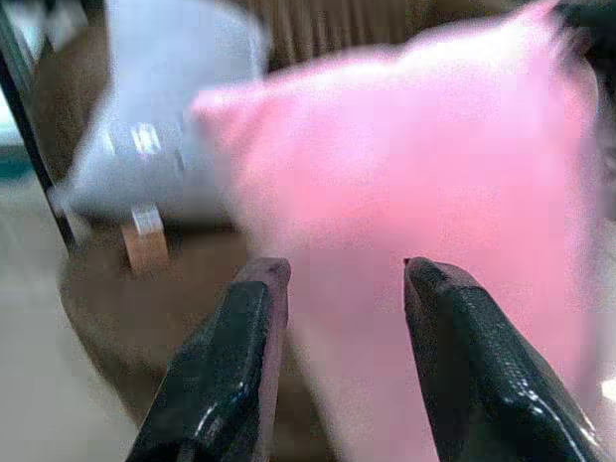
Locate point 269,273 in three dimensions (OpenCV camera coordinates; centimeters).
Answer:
(-0.8, 0.9, 8.3)

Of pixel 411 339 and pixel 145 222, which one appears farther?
pixel 145 222

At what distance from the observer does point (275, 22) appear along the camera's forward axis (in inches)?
30.07

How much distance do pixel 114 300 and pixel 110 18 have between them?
416mm

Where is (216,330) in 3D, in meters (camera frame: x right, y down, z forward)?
(-0.015, 0.017, 0.068)

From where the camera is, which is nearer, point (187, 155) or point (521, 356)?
point (521, 356)

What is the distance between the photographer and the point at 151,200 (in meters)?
0.463

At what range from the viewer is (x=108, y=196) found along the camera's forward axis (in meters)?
0.451

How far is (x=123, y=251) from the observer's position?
52.3cm

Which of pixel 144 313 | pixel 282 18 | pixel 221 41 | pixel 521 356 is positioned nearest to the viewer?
pixel 521 356

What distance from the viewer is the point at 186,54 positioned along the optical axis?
54.0cm

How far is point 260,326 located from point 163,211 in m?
0.440

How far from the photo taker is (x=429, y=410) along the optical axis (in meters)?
0.080

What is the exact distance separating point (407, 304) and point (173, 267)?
430mm

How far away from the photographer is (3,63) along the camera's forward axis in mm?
944

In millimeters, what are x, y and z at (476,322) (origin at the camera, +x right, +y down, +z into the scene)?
(28, 15, 66)

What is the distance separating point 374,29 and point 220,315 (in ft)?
2.697

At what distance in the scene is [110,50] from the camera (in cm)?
57.5

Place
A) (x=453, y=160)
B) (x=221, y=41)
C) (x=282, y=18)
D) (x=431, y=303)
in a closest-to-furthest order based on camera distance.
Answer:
(x=431, y=303) → (x=453, y=160) → (x=221, y=41) → (x=282, y=18)

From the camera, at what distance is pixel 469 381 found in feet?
0.205

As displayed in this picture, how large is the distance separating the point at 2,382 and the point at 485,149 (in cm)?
104.5

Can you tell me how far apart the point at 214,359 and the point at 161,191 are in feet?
1.424

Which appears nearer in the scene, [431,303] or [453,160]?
[431,303]
